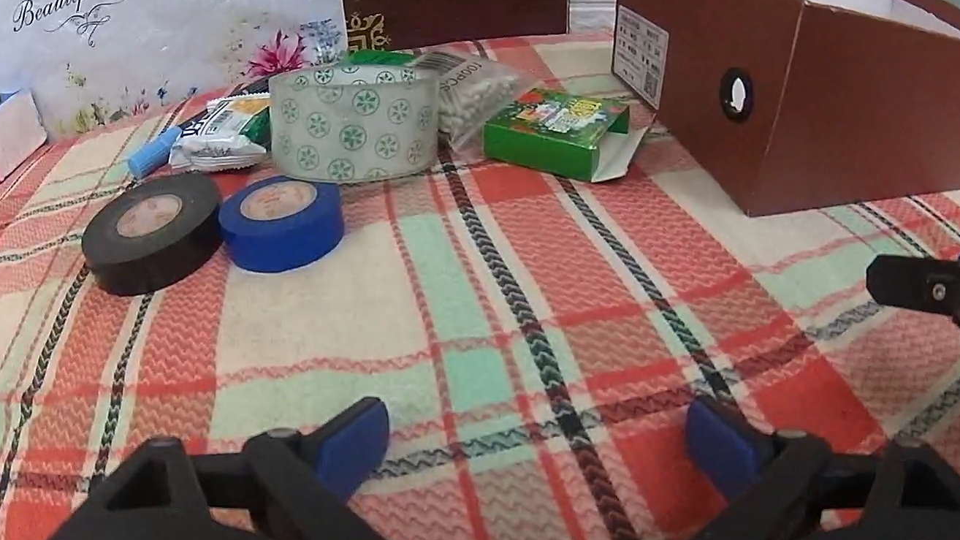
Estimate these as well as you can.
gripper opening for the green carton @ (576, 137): 0.08 m.
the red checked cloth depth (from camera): 0.18 m.
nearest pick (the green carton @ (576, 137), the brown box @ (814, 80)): The brown box.
